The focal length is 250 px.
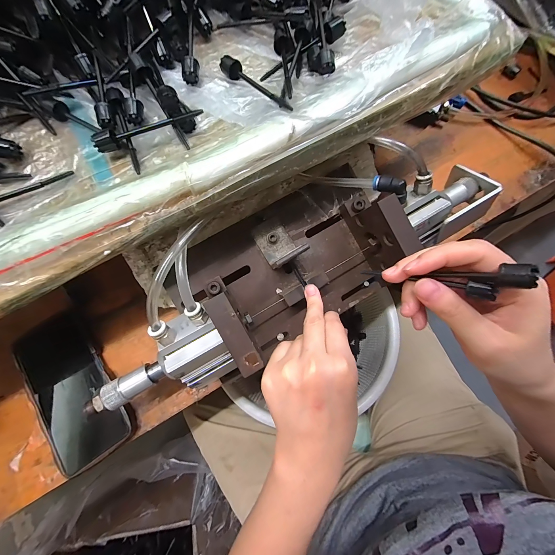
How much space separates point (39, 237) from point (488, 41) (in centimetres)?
40.4

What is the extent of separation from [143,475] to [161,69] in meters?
0.634

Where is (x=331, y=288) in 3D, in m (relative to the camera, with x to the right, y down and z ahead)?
(0.061, 0.013, 0.291)

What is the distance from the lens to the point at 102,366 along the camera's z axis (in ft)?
0.948

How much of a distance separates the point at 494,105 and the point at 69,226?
1.876 ft

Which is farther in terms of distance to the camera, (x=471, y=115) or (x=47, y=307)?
(x=471, y=115)

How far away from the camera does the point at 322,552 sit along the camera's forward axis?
31.0cm

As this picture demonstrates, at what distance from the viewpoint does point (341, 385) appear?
0.170 metres

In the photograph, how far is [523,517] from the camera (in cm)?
20.0

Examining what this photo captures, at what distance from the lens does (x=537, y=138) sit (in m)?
0.375

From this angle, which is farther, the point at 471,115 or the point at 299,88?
the point at 471,115

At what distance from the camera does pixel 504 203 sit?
0.353 metres

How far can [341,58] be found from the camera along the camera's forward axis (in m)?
0.230

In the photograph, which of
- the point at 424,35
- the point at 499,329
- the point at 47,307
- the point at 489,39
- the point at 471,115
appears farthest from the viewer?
the point at 471,115

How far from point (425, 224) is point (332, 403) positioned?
7.37 inches

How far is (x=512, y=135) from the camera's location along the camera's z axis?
379 millimetres

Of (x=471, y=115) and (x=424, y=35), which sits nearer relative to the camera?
(x=424, y=35)

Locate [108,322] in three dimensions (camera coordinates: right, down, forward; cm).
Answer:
(-21.3, 5.7, 32.1)

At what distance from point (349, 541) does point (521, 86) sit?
0.693 metres

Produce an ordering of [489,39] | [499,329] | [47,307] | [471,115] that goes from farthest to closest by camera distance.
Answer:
[471,115] > [47,307] > [489,39] > [499,329]

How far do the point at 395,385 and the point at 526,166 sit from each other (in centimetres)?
39.5

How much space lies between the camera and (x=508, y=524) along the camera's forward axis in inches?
7.87

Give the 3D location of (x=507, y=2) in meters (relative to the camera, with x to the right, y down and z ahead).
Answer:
(0.386, -0.462, 0.428)
